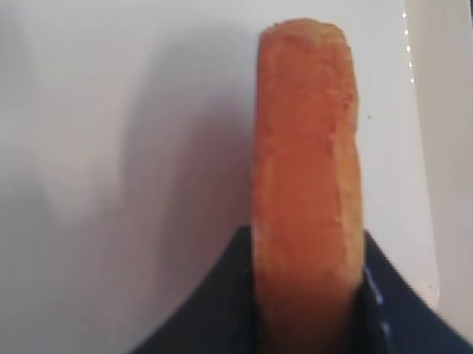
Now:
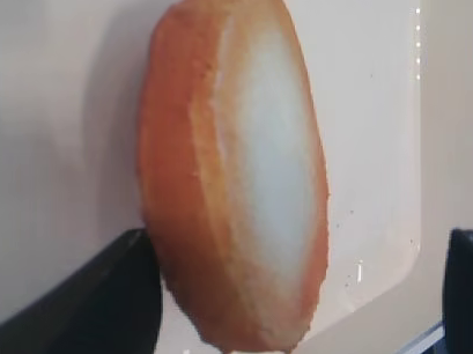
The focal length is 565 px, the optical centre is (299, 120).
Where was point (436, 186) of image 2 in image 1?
[449, 224]
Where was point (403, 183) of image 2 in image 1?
[413, 225]
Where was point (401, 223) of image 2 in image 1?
[417, 269]
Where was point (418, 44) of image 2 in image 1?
[411, 76]
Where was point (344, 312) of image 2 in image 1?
out of view
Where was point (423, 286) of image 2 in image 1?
hidden
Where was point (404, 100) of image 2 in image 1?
[404, 137]
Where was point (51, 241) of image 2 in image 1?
out of view
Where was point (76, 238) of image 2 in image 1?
out of view
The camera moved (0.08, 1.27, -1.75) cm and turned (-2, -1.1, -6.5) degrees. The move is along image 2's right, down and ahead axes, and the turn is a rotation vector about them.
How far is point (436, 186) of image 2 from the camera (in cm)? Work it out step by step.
Same point in image 1: (449, 224)
Lens distortion: small
Corrected for the turn = (449, 224) rotated by (2, 1.1, 6.5) degrees = (448, 221)
Parallax in y = 221 - 186 = 35 px
Pixels from centre = 221 - 120 = 101 px
Depth = (focal length * move down - pixels from centre * move ahead) / parallax = (565 * 1.27 - 101 * (-1.75)) / 35 = (717.55 - (-176.75)) / 35 = 894.3 / 35 = 25.6 cm
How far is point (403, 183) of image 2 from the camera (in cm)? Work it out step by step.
Same point in image 1: (413, 225)
Lens distortion: small
Corrected for the turn = (413, 225) rotated by (2, 1.1, 6.5) degrees = (412, 218)
Parallax in y = 218 - 183 = 35 px
Pixels from centre = 218 - 120 = 98 px
Depth = (focal length * move down - pixels from centre * move ahead) / parallax = (565 * 1.27 - 98 * (-1.75)) / 35 = (717.55 - (-171.5)) / 35 = 889.05 / 35 = 25.4 cm
